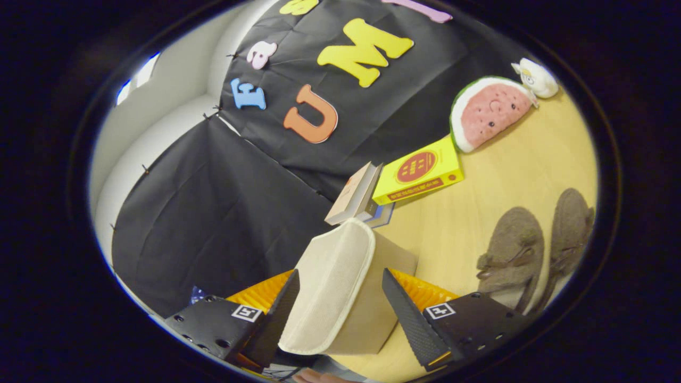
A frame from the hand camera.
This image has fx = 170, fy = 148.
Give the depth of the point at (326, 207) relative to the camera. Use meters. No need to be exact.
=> 1.14 m
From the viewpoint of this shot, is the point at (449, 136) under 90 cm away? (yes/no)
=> Yes
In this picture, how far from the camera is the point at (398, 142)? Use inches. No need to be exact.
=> 29 in
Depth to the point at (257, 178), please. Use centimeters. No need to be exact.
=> 107 cm
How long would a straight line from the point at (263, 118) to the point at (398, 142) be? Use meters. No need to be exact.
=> 0.90 m
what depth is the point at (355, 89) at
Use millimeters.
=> 630 mm
